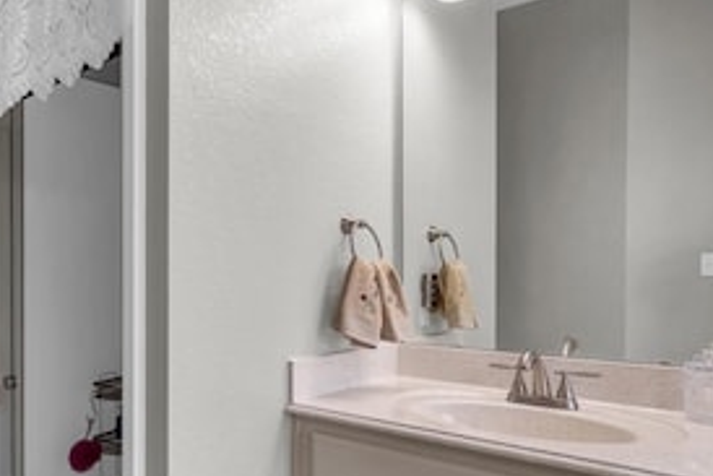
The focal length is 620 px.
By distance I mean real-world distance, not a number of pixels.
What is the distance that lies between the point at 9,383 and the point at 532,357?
149 cm

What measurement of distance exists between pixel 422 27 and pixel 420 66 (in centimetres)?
12

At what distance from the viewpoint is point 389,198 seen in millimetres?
1977

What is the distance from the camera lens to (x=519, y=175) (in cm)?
188

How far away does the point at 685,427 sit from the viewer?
1.48 meters

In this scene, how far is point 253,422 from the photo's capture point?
1.36 m

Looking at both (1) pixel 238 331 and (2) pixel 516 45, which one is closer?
(1) pixel 238 331

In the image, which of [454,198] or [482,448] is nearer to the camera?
[482,448]

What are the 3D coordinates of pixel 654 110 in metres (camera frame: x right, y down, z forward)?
(0.65, -0.29, 1.71)

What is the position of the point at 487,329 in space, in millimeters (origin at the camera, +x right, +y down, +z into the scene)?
(325, 260, 1878)

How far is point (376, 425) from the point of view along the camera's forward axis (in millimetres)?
1331

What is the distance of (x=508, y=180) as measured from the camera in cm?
189

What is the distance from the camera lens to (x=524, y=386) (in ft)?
5.63

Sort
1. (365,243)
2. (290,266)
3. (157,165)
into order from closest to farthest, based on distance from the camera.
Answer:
(157,165), (290,266), (365,243)

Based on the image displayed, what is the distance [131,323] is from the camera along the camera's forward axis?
1168 mm

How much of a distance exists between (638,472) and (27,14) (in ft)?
5.31

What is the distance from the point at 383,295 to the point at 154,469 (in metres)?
0.76

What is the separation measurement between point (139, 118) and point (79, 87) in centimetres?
82

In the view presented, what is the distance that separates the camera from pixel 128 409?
3.87 ft

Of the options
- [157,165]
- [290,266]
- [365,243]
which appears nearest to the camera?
[157,165]

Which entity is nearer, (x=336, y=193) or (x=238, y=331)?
(x=238, y=331)

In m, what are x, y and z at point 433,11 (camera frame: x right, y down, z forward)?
(0.18, -0.67, 1.99)

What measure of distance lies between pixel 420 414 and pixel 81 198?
3.98 feet
